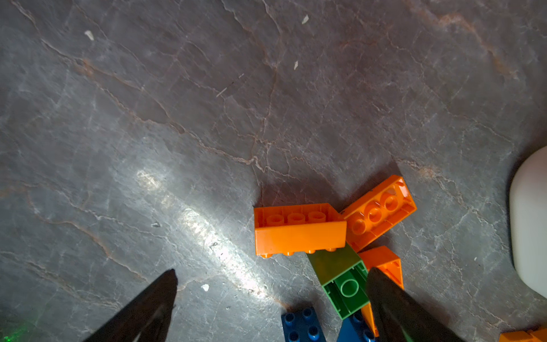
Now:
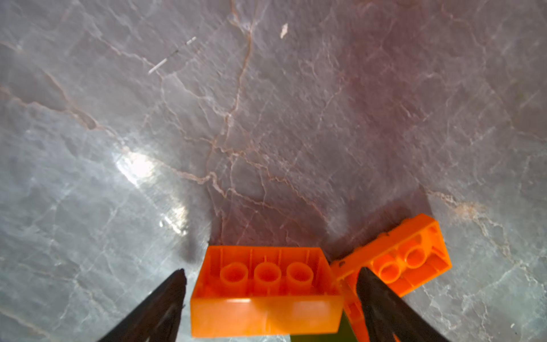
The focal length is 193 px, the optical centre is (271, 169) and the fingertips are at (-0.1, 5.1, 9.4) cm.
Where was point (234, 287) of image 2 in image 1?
[277, 223]
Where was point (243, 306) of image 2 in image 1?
[285, 230]
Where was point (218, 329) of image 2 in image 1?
[271, 247]
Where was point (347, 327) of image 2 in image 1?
[351, 251]
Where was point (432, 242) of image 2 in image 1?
[402, 194]
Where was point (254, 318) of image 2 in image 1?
[291, 239]
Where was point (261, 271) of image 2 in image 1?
[292, 216]
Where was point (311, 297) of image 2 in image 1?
[326, 223]
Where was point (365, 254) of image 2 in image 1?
[357, 204]
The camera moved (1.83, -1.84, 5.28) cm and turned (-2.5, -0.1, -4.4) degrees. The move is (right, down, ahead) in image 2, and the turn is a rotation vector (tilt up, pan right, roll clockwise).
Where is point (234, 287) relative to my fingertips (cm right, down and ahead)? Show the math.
In image 1: (277, 223)
Lens distortion: small
Without the rotation = (277, 223) rotated by (2.5, 0.1, 4.4) degrees = (273, 214)
Parallax in y = 214 − 287 = -73 px
Pixels from centre = 214 − 169 = 45 px
Depth = (focal length × move down − pixels from centre × move ahead) / parallax = (193 × (-1.84) − 45 × 5.28) / (-73) = (-355.12 − 237.6) / (-73) = -592.72 / (-73) = 8.1 cm
Right of the camera ≈ -1.6 cm
Down from the camera ≈ 4.6 cm
Offset = (right, down, depth) − fingertips = (-1.6, 4.6, 8.1) − (-0.1, 5.1, 9.4) = (-1.5, -0.5, -1.3) cm
Between the fingers? yes
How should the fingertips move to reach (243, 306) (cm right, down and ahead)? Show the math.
In image 1: (285, 230)
Lens distortion: small
Without the rotation = (285, 230) rotated by (2.5, 0.1, 4.4) degrees = (281, 222)
Parallax in y = 222 − 306 = -84 px
Pixels from centre = 222 − 169 = 53 px
Depth = (focal length × move down − pixels from centre × move ahead) / parallax = (193 × (-1.84) − 53 × 5.28) / (-84) = (-355.12 − 279.84) / (-84) = -634.96 / (-84) = 7.6 cm
Right of the camera ≈ -1.1 cm
Down from the camera ≈ 5.0 cm
Offset = (right, down, depth) − fingertips = (-1.1, 5.0, 7.6) − (-0.1, 5.1, 9.4) = (-1.0, -0.1, -1.8) cm
Between the fingers? yes
